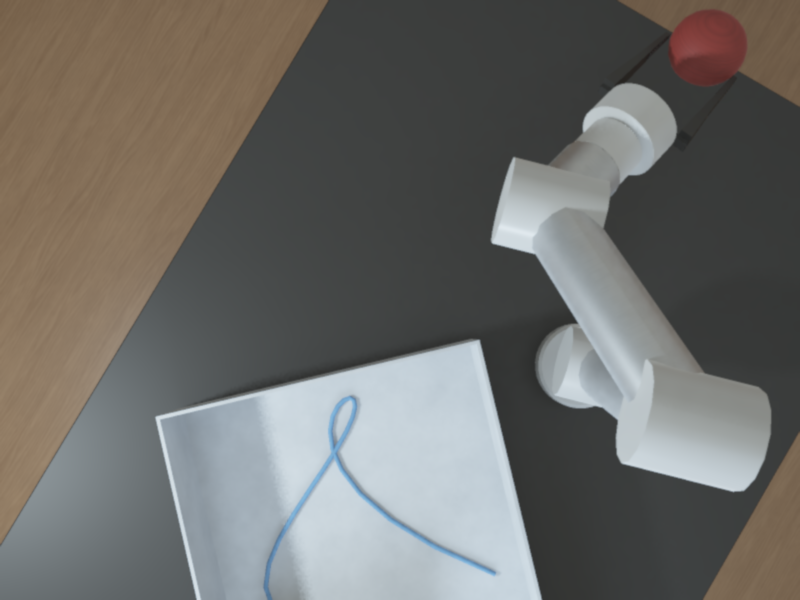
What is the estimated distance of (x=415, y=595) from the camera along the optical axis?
1.18 metres

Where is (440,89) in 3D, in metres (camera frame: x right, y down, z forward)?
(0.055, -0.285, 1.205)

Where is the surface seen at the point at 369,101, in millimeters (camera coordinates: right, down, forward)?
(-41, -268, 1205)

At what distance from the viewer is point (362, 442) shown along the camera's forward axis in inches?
46.72

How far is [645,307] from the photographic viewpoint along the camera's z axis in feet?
2.41

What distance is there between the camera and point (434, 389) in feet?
3.90

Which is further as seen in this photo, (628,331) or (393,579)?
(393,579)

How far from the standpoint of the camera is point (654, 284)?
1.20 metres

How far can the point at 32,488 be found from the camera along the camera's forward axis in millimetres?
2087

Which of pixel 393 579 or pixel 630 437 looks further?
pixel 393 579

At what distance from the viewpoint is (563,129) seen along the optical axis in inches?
47.39

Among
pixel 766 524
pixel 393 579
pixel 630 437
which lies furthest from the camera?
pixel 766 524

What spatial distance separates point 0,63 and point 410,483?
61.70 inches

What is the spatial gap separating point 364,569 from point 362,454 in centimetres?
15.2

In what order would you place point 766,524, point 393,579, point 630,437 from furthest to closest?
point 766,524 → point 393,579 → point 630,437

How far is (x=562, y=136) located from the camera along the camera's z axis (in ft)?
3.95

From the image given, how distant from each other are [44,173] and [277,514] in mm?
1291

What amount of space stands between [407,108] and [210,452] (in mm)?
531

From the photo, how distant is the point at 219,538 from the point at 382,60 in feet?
2.22

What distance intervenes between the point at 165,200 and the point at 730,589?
1.61m

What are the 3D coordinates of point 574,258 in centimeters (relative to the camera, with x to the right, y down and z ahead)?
(15.2, -3.6, 77.6)

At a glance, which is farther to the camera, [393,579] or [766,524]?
[766,524]

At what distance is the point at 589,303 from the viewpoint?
754 millimetres
